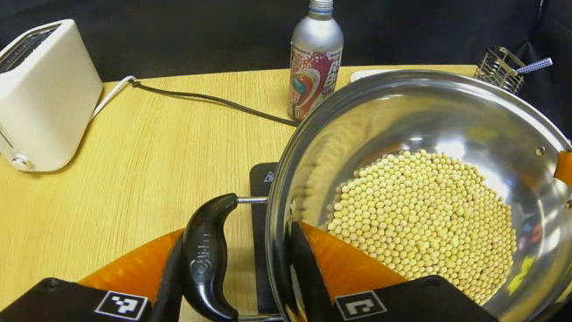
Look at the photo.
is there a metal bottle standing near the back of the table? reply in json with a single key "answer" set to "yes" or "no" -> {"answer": "yes"}
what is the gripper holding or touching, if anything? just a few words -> the black handle side of a metal pot
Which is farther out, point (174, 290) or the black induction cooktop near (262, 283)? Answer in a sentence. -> The black induction cooktop near (262, 283), it's more distant.
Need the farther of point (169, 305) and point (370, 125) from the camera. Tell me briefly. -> Farther: point (370, 125)
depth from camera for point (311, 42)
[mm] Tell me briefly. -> About 260 millimeters.
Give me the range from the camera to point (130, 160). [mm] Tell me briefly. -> 310 millimeters from the camera.
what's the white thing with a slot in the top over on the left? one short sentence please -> it's a white toaster.
